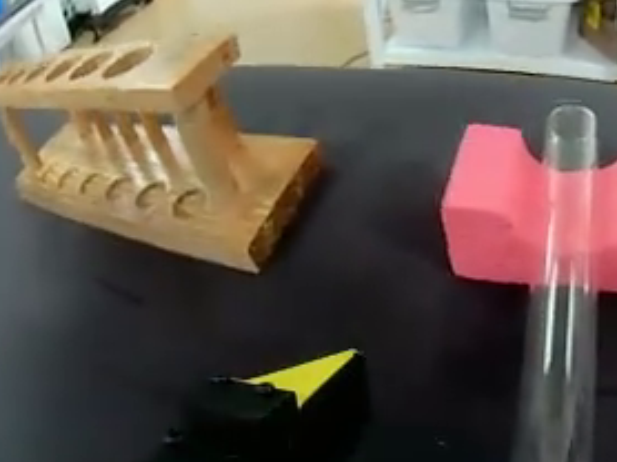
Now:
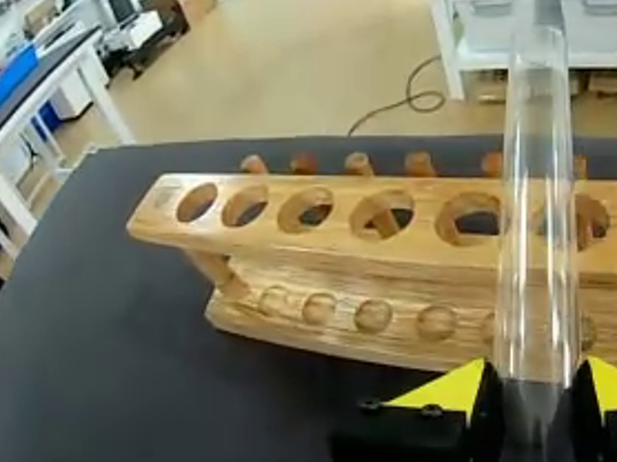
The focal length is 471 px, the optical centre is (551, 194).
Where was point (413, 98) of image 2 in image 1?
hidden
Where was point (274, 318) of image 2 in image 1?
[45, 185]
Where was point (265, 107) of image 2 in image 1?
hidden
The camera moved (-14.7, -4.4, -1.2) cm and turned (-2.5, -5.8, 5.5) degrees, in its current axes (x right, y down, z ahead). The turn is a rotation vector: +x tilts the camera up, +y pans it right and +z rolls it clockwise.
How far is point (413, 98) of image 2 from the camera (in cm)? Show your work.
Same point in image 1: hidden, so can't triangulate
Depth ≈ 166.4 cm
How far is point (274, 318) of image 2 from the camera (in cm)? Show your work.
Same point in image 1: (45, 185)
Lens distortion: too large to triangulate
Depth ≈ 19.2 cm
